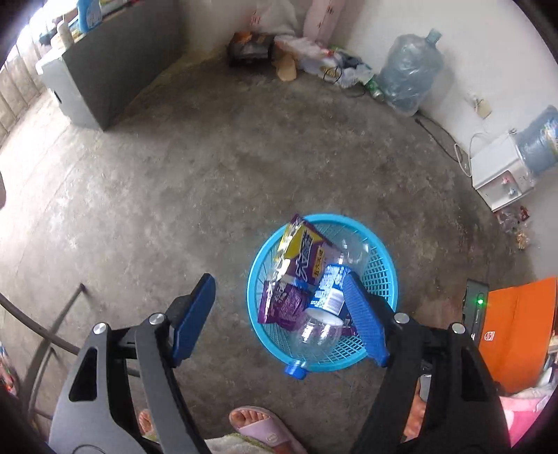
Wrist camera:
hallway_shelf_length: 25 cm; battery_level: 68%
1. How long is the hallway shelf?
25 cm
2. How far away from the viewer does the surface at <405, 132> sit in cm? Just the number.
79.3
3. From the camera, how far is the purple bag at pixel <289, 304> in cm? Just the number.
29.8
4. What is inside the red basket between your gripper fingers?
The basket is blue; it holds a plastic bottle and wrappers.
5. need distance the surface at <313, 373> to the purple bag at pixel <289, 304>
Report lengths in cm. Just the number.
31.8
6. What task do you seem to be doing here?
Putting rubbish into a basket, or picking it out
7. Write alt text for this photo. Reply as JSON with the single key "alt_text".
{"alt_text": "View from above of two dark gripper fingers over a round blue basket holding a plastic bottle and crumpled wrappers, on a grey floor."}
